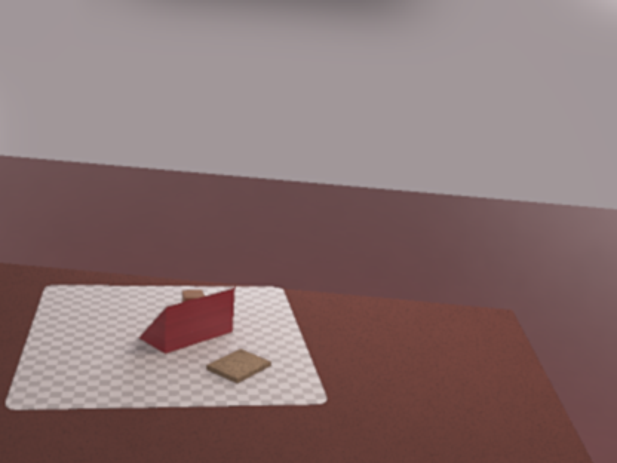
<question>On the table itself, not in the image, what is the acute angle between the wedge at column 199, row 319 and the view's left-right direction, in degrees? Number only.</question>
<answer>46</answer>
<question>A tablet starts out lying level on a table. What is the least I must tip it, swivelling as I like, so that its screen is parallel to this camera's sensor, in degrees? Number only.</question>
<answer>73</answer>
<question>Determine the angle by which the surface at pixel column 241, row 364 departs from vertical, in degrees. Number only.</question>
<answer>90</answer>
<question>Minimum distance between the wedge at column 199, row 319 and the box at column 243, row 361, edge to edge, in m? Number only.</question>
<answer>0.062</answer>
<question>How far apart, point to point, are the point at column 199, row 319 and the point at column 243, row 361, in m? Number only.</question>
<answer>0.100</answer>
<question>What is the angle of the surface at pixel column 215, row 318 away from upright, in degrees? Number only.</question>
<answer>0</answer>
